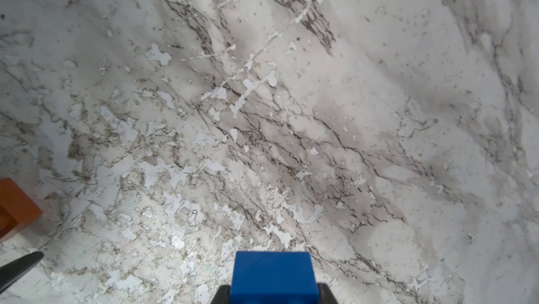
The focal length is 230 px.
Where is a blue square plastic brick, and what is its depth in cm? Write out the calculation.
Position in the image: (273, 296)
Edge pixels: (230, 291), (318, 293)
Size in pixels = √((318 - 230)² + (293 - 291)²) = 88 px
Actual size ≈ 3.1 cm
Depth = focal length · actual size / size in pixels = 230 · 3.1 / 88 = 8.1 cm
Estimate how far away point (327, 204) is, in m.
0.198
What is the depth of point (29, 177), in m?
0.164
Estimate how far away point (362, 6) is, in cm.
17.7
